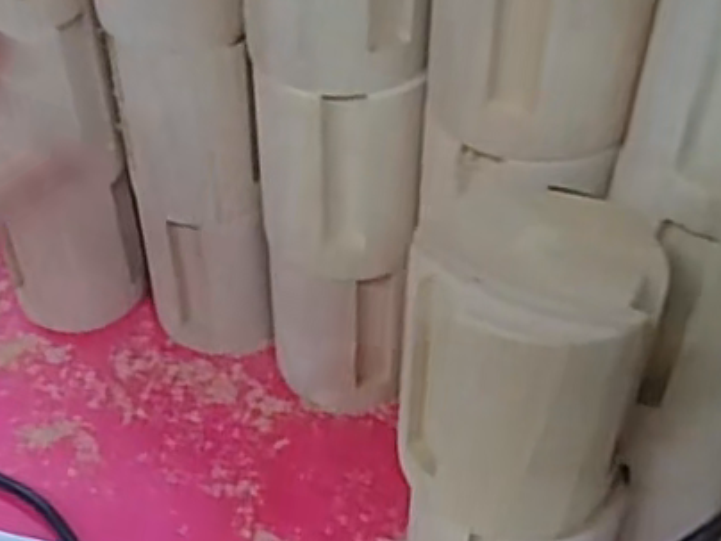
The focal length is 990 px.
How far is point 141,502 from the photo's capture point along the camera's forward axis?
480 millimetres

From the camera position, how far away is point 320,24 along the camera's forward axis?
0.369 metres

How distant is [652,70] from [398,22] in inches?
3.74

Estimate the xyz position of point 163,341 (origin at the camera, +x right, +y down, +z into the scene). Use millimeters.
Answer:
(-114, 41, 564)

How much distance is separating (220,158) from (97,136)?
0.072m

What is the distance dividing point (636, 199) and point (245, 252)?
0.691 feet

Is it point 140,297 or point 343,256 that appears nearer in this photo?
point 343,256

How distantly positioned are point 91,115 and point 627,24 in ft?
0.850

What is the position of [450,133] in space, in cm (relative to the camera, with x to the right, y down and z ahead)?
(3.3, -5.1, 37.6)

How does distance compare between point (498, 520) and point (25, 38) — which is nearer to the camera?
point (498, 520)

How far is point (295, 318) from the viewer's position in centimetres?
50.3

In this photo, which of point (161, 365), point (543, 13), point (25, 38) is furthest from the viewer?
point (161, 365)

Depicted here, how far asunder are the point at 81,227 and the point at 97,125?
65 millimetres

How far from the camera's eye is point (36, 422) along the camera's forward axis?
0.514 metres

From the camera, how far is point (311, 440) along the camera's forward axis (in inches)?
20.16

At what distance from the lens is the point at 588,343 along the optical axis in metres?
0.299

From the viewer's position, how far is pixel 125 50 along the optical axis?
0.437m

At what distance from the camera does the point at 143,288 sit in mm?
571

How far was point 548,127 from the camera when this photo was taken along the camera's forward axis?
35.7 centimetres

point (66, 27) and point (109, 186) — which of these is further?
point (109, 186)

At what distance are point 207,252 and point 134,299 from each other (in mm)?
91

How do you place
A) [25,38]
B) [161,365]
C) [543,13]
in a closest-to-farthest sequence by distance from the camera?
[543,13] → [25,38] → [161,365]

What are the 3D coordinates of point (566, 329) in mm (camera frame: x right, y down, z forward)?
(60, 17, 299)
